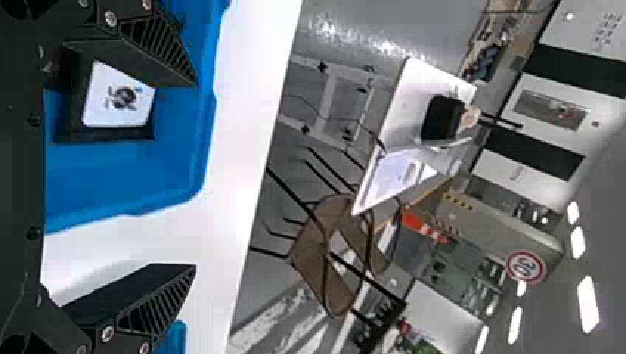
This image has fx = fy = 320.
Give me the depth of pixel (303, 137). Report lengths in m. Depth: 2.02 meters.
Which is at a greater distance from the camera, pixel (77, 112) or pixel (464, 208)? pixel (464, 208)
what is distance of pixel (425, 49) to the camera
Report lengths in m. 2.96 meters from the camera.
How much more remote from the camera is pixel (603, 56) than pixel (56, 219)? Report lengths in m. It's 7.09 meters deeper.
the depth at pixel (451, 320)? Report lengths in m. Maybe 9.45 meters.
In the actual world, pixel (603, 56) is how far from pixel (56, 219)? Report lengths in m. Estimated: 10.30 meters.
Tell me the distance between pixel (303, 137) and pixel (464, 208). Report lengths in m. About 6.93 meters apart.
